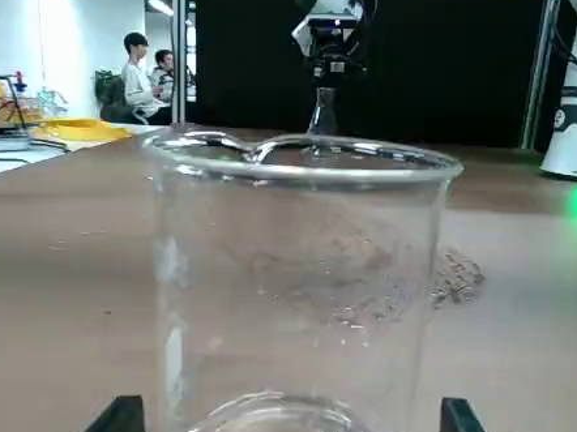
Prompt: How far does the camera sit from pixel <30, 255>? I need it in cm. A rough figure will do.
Response: Pixel <30, 255> has a depth from the camera of 40 cm.

Prompt: Determine whether pixel <558, 342> is positioned at a distance of less than 46 cm from the camera. (Y/N)
Response: Y

Prompt: If I'm looking through this camera, how far away is pixel <490, 405>? I need it in cm. A rough figure will do.
Response: The distance from the camera to pixel <490, 405> is 23 cm.

Prompt: Depth estimate for pixel <561, 114>, please. I need it in cm. A rough figure will do.
Response: The z-distance from the camera to pixel <561, 114> is 102 cm.

Prompt: Work out how far pixel <561, 114> is from pixel <30, 255>. I need it in cm. A rough figure will do.
Response: The vector from pixel <561, 114> to pixel <30, 255> has a length of 101 cm.

Prompt: Tell me how far into the scene pixel <413, 84> sits, measured from the camera. I need it in cm. A rough figure will do.
Response: The z-distance from the camera to pixel <413, 84> is 165 cm.

Prompt: Distance from camera: which is greater, pixel <268, 65> or pixel <17, 197>?
Response: Between pixel <268, 65> and pixel <17, 197>, the object deeper in the scene is pixel <268, 65>.

